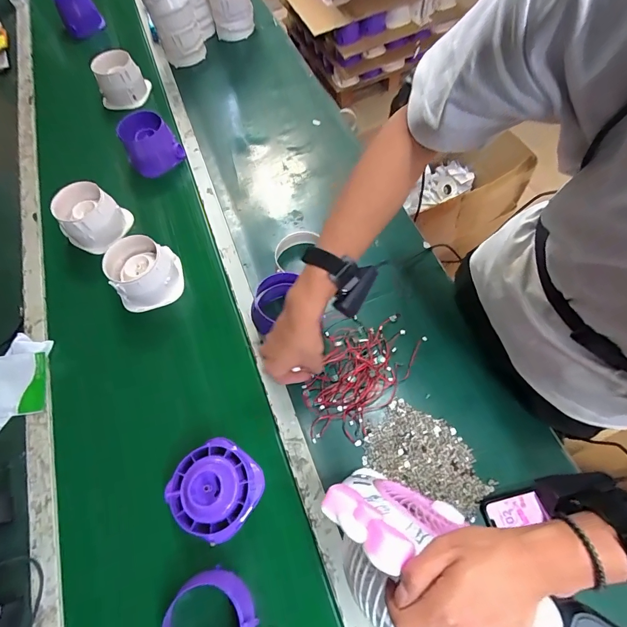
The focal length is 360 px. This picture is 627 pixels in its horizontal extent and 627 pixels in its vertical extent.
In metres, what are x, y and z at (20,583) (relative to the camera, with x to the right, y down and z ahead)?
(-0.450, 0.414, 0.556)

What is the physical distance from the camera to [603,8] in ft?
0.672

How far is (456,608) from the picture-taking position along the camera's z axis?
11.88 inches

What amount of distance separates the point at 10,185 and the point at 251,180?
0.770 metres

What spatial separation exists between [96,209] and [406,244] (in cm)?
68.0

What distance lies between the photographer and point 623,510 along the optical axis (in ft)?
1.030

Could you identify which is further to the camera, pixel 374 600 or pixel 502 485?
pixel 502 485

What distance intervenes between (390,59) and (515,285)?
1907mm

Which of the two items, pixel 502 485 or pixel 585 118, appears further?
pixel 502 485

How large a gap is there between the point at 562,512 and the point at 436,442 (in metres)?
0.257

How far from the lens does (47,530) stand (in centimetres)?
58.8

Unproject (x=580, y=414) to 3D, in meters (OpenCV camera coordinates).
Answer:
(0.361, 0.137, 0.492)

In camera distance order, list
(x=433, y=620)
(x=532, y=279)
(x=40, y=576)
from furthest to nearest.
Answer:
(x=40, y=576), (x=532, y=279), (x=433, y=620)

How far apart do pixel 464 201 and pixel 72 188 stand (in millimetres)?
1014

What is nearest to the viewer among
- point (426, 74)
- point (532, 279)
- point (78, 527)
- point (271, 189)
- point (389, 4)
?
point (426, 74)

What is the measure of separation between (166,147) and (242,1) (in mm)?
587

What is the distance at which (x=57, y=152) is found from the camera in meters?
1.433

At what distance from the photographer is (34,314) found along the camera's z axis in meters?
0.754

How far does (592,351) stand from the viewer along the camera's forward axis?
397 millimetres

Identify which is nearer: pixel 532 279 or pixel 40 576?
pixel 532 279

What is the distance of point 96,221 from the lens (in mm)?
783

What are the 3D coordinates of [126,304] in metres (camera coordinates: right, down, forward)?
(-0.400, -0.020, 0.760)

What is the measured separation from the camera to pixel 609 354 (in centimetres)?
39.3
